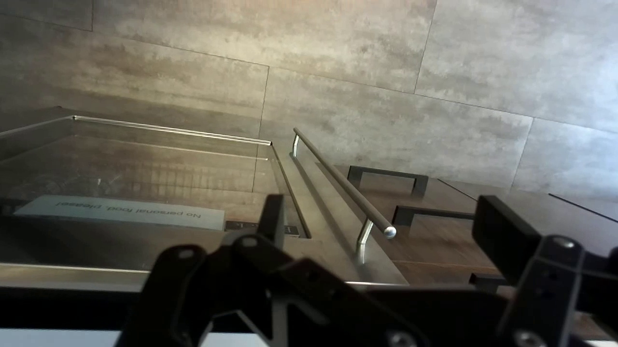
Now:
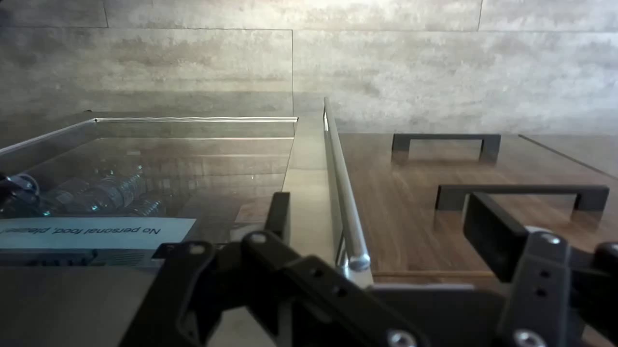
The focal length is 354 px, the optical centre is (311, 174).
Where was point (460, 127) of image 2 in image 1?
[394, 167]
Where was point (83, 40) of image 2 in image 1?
[62, 38]
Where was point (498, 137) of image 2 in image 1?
[426, 177]
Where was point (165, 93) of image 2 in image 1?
[139, 102]
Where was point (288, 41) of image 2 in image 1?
[264, 75]
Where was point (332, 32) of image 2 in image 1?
[302, 74]
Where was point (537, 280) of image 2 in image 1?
on the gripper
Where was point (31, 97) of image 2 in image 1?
out of view
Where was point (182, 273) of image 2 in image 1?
on the gripper
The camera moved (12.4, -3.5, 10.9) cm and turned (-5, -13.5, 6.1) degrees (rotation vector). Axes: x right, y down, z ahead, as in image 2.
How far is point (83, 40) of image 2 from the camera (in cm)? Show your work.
Match in image 1: (62, 38)
Lens distortion: small
With the camera's turn undone = (62, 38) rotated by (5, 13.5, -6.1) degrees = (152, 42)
Parallax in x = 152 − 83 = 69 px
Pixels from centre = 152 − 311 = -159 px
Depth = (focal length × move right − pixels from centre × move ahead) ÷ parallax = (354 × 12.4 − (-159) × 10.9) ÷ 69 = (4389.6 − (-1733.1)) ÷ 69 = 6122.7 ÷ 69 = 88.7 cm
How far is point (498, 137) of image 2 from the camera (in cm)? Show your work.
Match in image 1: (426, 177)
Lens distortion: small
With the camera's turn undone = (426, 177) rotated by (5, 13.5, -6.1) degrees = (527, 126)
Parallax in x = 527 − 498 = 29 px
Pixels from centre = 527 − 311 = 216 px
Depth = (focal length × move right − pixels from centre × move ahead) ÷ parallax = (354 × 12.4 − 216 × 10.9) ÷ 29 = (4389.6 − 2354.4) ÷ 29 = 2035.2 ÷ 29 = 70.2 cm
